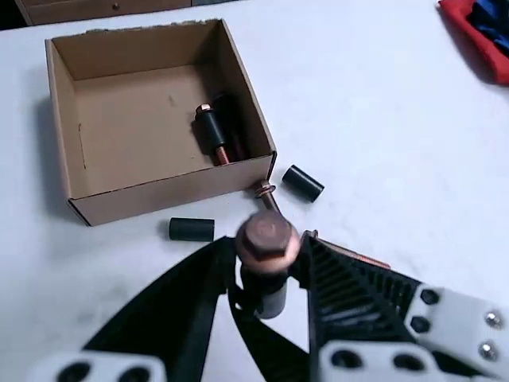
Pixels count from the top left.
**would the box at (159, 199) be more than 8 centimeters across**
Yes

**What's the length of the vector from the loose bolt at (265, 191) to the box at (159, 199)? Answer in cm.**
8.6 centimeters

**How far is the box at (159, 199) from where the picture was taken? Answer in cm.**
28.1 centimeters

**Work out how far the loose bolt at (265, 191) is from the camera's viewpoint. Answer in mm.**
302 millimeters

